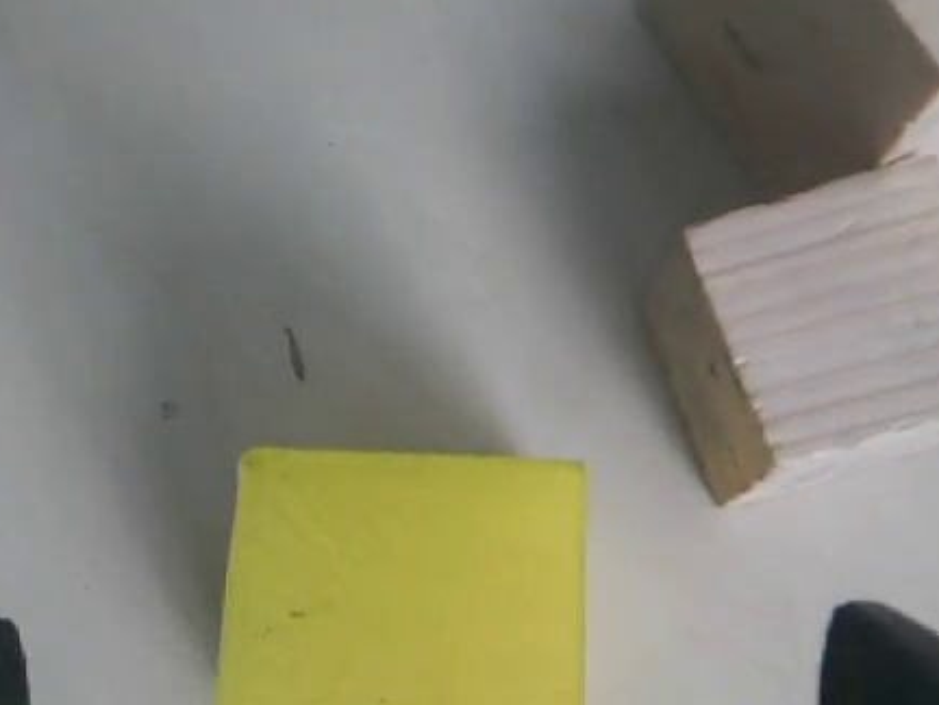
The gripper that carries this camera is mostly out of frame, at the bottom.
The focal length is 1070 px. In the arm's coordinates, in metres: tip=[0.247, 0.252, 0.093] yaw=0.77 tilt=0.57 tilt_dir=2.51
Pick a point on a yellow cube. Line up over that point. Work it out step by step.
Yellow cube: at (403, 682)
Going straight down, the gripper lands at: (448, 665)
Error right in the picture: about -0.007 m
Error up in the picture: about -0.003 m
Picture right, in the arm's axes = (cos(yaw), sin(yaw)) = (cos(0.77), sin(0.77)) = (0.718, 0.696)
Picture up, in the arm's axes = (-sin(yaw), cos(yaw)) = (-0.696, 0.718)
Move = error right * picture right + error up * picture up = -0.007 * (0.718, 0.696) + (-0.003) * (-0.696, 0.718) = (-0.003, -0.007) m
New position = tip + move = (0.247, 0.252) + (-0.003, -0.007) = (0.244, 0.245) m
Length of the move = sqrt((-0.003)^2 + (-0.007)^2) = 0.008 m
Lined up before moving (within 0.02 m)? 0.008 < 0.02, so yes
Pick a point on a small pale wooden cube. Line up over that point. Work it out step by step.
Small pale wooden cube: at (833, 325)
Going straight down, the gripper lands at: (448, 665)
Error right in the picture: about 0.069 m
Error up in the picture: about 0.061 m
Picture right, in the arm's axes = (cos(yaw), sin(yaw)) = (cos(0.77), sin(0.77)) = (0.718, 0.696)
Picture up, in the arm's axes = (-sin(yaw), cos(yaw)) = (-0.696, 0.718)
Move = error right * picture right + error up * picture up = 0.069 * (0.718, 0.696) + 0.061 * (-0.696, 0.718) = (0.007, 0.092) m
New position = tip + move = (0.247, 0.252) + (0.007, 0.092) = (0.254, 0.344) m
Length of the move = sqrt(0.007^2 + 0.092^2) = 0.092 m
Lined up before moving (within 0.02 m)? 0.092 >= 0.02, so no
